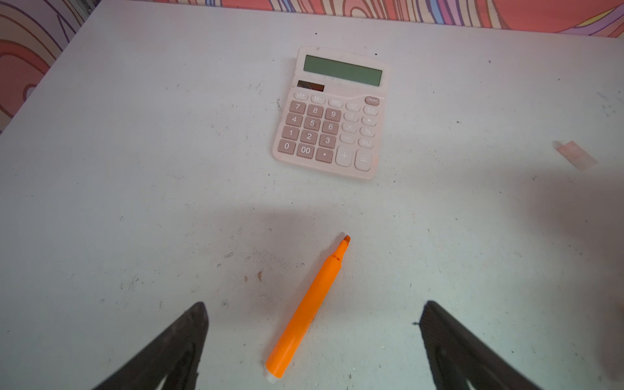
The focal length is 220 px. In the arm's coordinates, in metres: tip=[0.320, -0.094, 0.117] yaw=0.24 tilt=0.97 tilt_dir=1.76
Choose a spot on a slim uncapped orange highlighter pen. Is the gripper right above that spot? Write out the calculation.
Slim uncapped orange highlighter pen: at (309, 309)
Spot straight below the gripper: (302, 319)
Error right in the picture ≈ 0.006 m
Error up in the picture ≈ 0.007 m
Picture right, in the arm's axes = (cos(yaw), sin(yaw)) = (cos(0.24), sin(0.24)) = (0.971, 0.238)
Picture up, in the arm's axes = (-sin(yaw), cos(yaw)) = (-0.238, 0.971)
Move = error right × picture right + error up × picture up = 0.006 × (0.971, 0.238) + 0.007 × (-0.238, 0.971) = (0.004, 0.008) m
Goal = tip + move = (0.320, -0.094) + (0.004, 0.008) = (0.324, -0.086) m
Length of the move = √(0.004² + 0.008²) = 0.009 m
Lined up (within 0.02 m)? 0.009 < 0.02, so yes
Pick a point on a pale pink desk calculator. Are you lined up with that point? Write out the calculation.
Pale pink desk calculator: at (332, 113)
Spot straight below the gripper: (302, 319)
Error right in the picture ≈ 0.031 m
Error up in the picture ≈ 0.199 m
Picture right, in the arm's axes = (cos(yaw), sin(yaw)) = (cos(0.24), sin(0.24)) = (0.971, 0.238)
Picture up, in the arm's axes = (-sin(yaw), cos(yaw)) = (-0.238, 0.971)
Move = error right × picture right + error up × picture up = 0.031 × (0.971, 0.238) + 0.199 × (-0.238, 0.971) = (-0.017, 0.201) m
Goal = tip + move = (0.320, -0.094) + (-0.017, 0.201) = (0.303, 0.107) m
Length of the move = √((-0.017)² + 0.201²) = 0.202 m
Lined up (within 0.02 m)? 0.202 ≥ 0.02, so no
